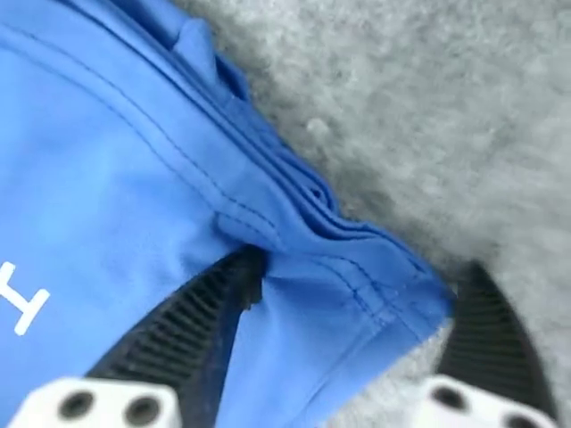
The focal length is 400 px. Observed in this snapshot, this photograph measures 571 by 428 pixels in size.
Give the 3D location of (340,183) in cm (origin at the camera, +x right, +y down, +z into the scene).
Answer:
(1.7, -0.7, 11.7)

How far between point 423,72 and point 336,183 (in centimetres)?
3.7

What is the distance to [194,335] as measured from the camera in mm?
92

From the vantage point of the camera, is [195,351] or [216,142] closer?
[195,351]

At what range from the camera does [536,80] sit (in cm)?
9.8

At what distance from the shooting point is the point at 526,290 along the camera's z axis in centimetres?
11.5

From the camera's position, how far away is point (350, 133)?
112 mm

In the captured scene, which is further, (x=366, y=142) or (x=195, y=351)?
(x=366, y=142)

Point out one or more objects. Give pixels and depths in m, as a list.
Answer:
- blue shirt [134,179]: 0.123 m

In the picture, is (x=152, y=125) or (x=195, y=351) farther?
(x=152, y=125)

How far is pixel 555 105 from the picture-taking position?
99 mm

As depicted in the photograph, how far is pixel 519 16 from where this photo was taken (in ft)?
0.309

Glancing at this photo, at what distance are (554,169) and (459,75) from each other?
0.114ft

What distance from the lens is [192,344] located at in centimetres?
9.0

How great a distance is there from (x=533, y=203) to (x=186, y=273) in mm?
103

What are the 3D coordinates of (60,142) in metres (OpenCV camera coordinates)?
(-0.066, -0.020, 0.123)

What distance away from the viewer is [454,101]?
0.103 metres
